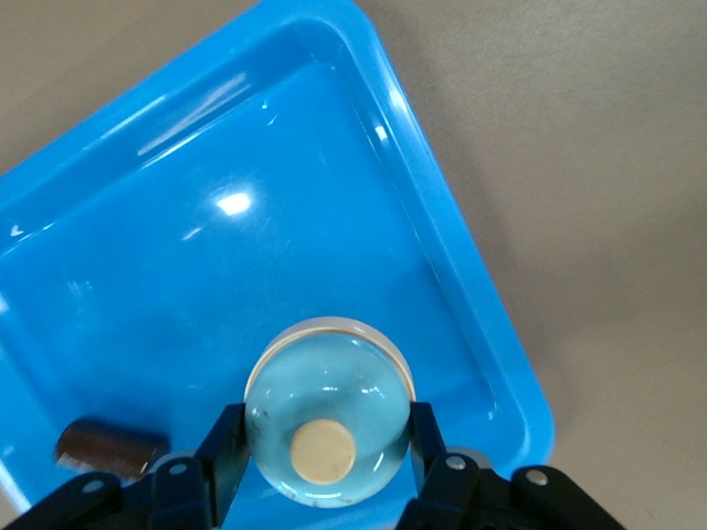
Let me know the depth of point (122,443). 27.0 centimeters.
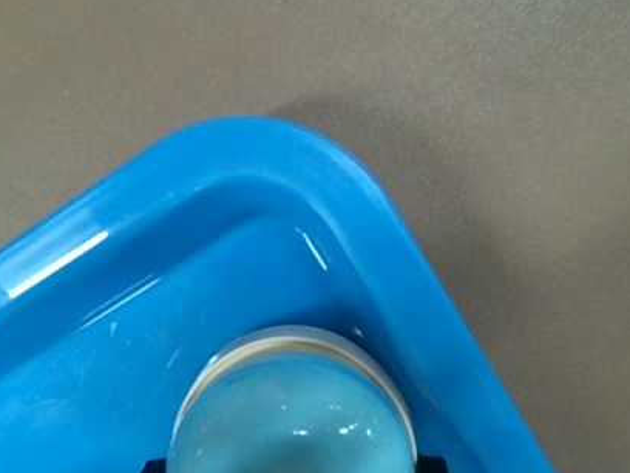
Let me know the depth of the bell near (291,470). 12.0 centimeters.
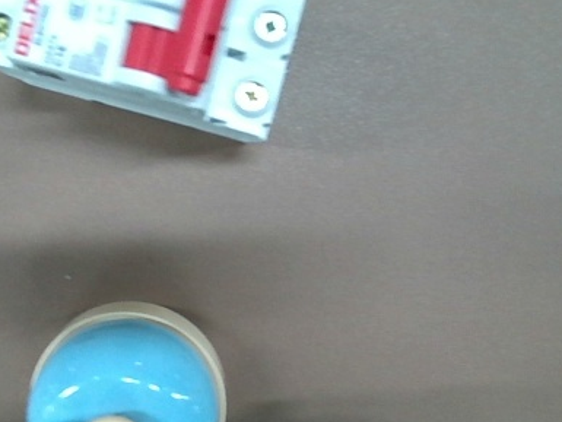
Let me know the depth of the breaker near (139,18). 11.3 centimeters.
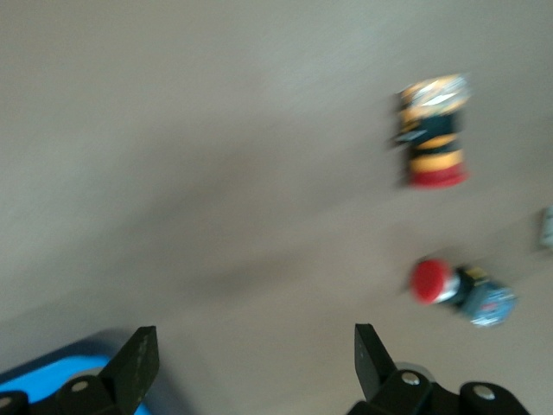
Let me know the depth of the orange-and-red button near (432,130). 23.7 centimeters.
